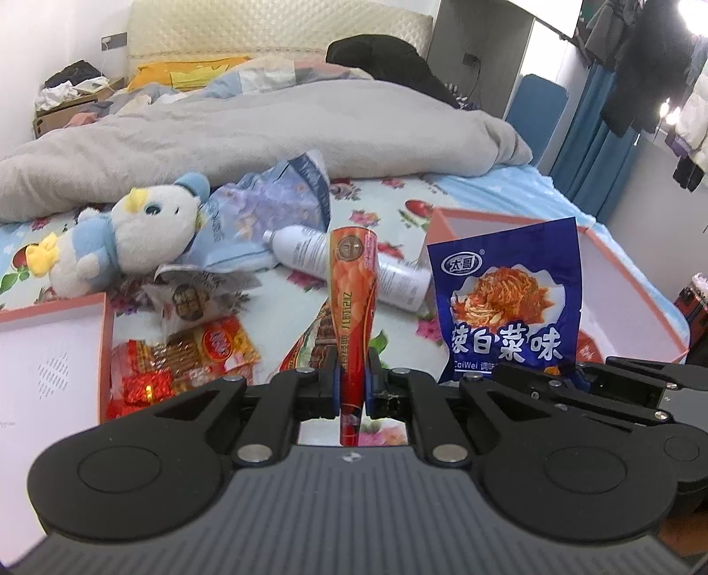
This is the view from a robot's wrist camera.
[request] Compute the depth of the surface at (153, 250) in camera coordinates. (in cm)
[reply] 33.3 centimeters
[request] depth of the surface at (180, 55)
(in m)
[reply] 1.309 meters
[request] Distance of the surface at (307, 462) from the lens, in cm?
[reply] 5.8 centimeters
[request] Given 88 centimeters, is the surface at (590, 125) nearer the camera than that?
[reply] No
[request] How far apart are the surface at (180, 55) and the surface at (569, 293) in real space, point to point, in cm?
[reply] 197.4 centimeters
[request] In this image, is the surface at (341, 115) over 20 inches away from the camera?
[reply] Yes
